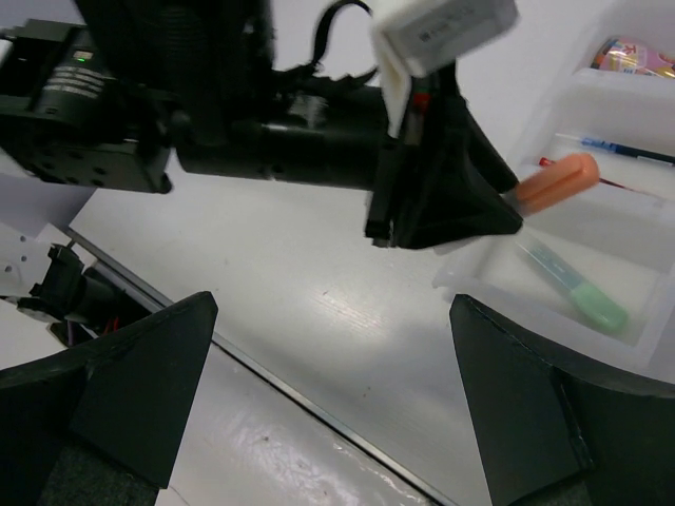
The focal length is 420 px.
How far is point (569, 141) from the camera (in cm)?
44.9
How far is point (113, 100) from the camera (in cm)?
19.6
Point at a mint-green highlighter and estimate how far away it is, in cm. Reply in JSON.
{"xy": [586, 297], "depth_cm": 36.7}
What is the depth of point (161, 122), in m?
0.20
